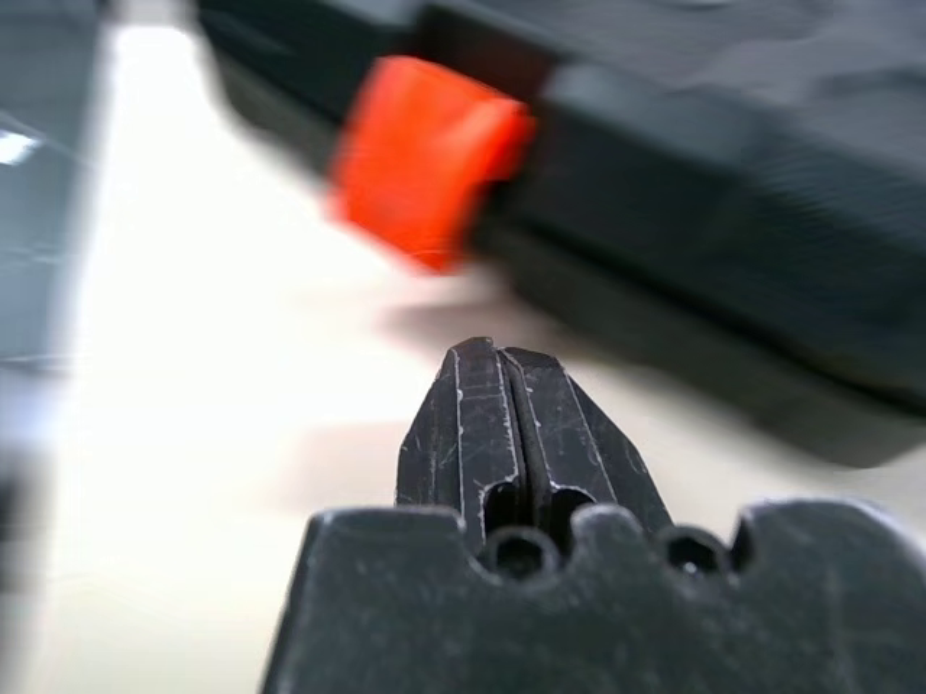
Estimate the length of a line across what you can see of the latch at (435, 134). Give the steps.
True span ≈ 3.7 cm
Opposite edges: (382, 242), (465, 76)
Apparent span = √((465 − 382)² + (242 − 76)²) = 186 px
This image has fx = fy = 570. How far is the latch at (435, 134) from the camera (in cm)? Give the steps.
Depth = focal length × true span ÷ apparent span = 570 × 3.7 ÷ 186 = 11.3 cm
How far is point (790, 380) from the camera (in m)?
0.109
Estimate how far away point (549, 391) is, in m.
0.075
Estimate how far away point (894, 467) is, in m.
0.130
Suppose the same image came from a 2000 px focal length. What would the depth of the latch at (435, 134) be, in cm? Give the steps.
Depth = focal length × true span ÷ apparent span = 2000 × 3.7 ÷ 186 = 39.8 cm
